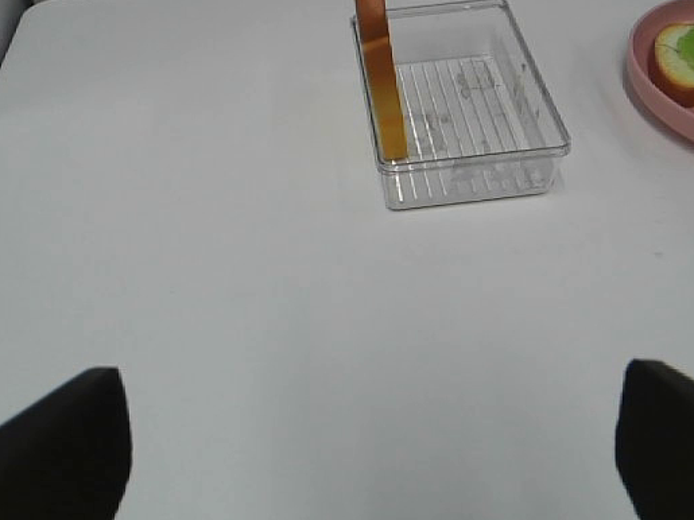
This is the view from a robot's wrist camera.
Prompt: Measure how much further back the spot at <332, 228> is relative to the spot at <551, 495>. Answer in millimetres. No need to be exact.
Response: 126

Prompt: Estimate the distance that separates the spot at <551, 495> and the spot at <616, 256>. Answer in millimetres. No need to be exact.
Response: 174

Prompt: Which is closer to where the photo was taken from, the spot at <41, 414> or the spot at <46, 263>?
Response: spot at <41, 414>

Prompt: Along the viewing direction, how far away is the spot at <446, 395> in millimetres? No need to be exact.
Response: 389

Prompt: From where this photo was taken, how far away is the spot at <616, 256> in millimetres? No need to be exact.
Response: 446

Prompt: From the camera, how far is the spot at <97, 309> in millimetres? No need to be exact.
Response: 443

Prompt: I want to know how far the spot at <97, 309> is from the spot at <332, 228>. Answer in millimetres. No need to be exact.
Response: 164

